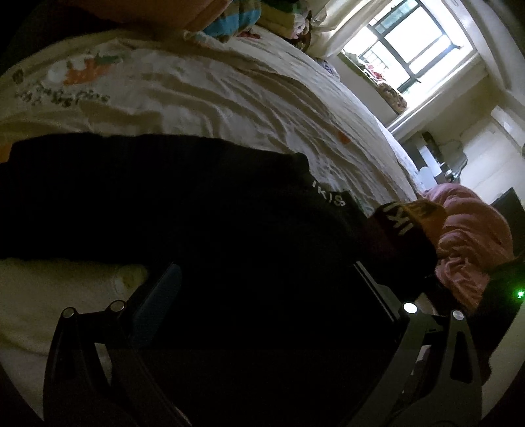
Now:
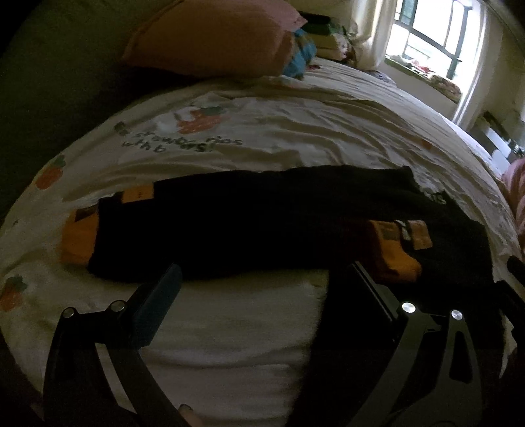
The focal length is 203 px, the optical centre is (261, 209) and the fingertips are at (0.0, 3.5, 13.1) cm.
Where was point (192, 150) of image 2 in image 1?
[60, 105]
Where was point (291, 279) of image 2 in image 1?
[101, 273]
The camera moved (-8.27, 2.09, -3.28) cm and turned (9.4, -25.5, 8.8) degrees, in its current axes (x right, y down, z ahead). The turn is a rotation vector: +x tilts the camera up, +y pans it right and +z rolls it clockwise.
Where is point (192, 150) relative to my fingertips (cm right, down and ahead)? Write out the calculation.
Match in image 1: (60, 105)
Lens distortion: too large to triangulate
Estimated depth ≈ 26.9 cm
Right of the camera ≈ -9.9 cm
Down from the camera ≈ -8.5 cm
From the fingertips = (right, down, depth) - fingertips = (-9.9, -8.5, 26.9) - (0.0, 3.5, 13.1) = (-9.9, -12.0, 13.8) cm
Would closing now pinch that exact spot? no
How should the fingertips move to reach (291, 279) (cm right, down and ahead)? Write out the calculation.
Match in image 1: (101, 273)
Lens distortion: too large to triangulate
Estimated depth ≈ 17.6 cm
Right of the camera ≈ 2.7 cm
Down from the camera ≈ 6.3 cm
From the fingertips = (right, down, depth) - fingertips = (2.7, 6.3, 17.6) - (0.0, 3.5, 13.1) = (2.7, 2.8, 4.5) cm
Would closing now pinch that exact spot? no
